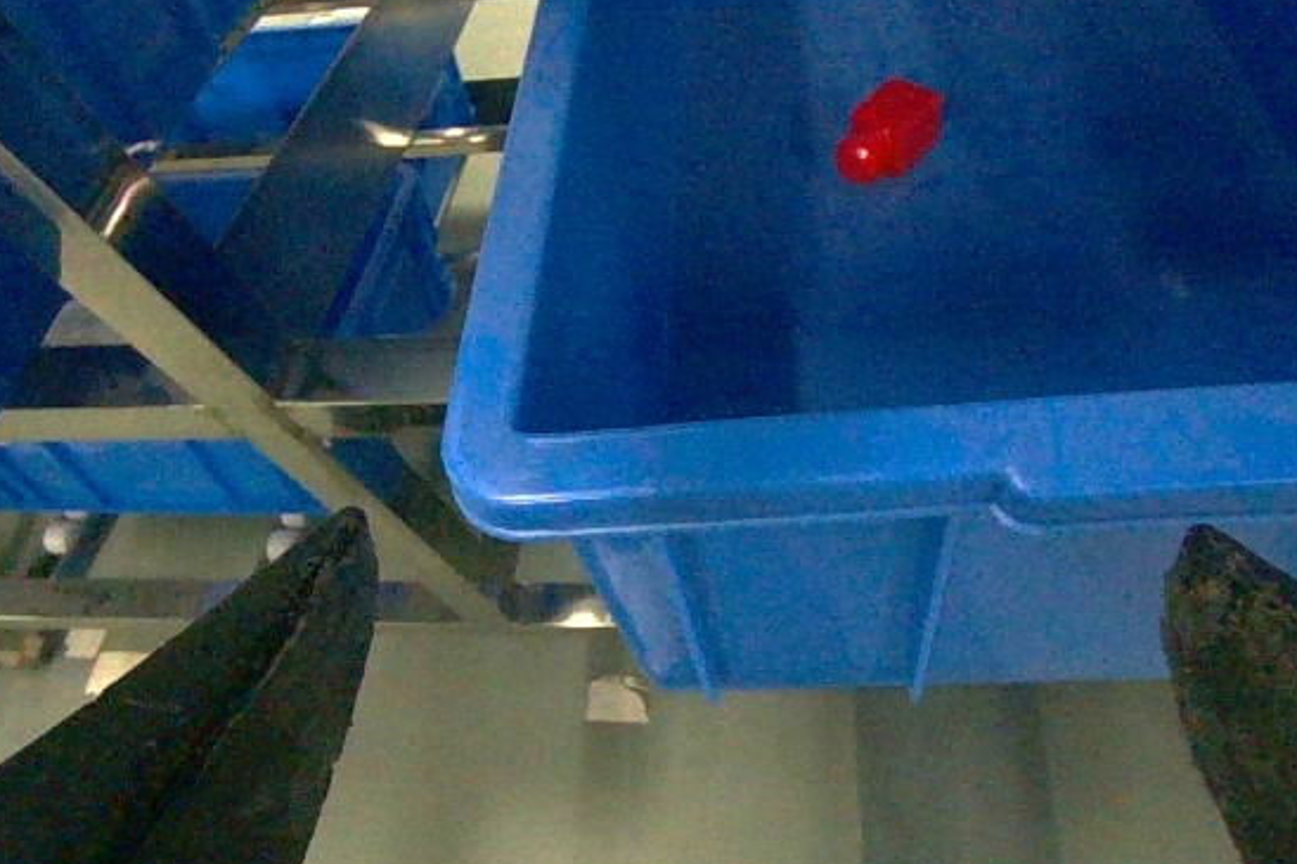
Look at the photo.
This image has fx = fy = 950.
The small red block is roughly 4.4 centimetres across.
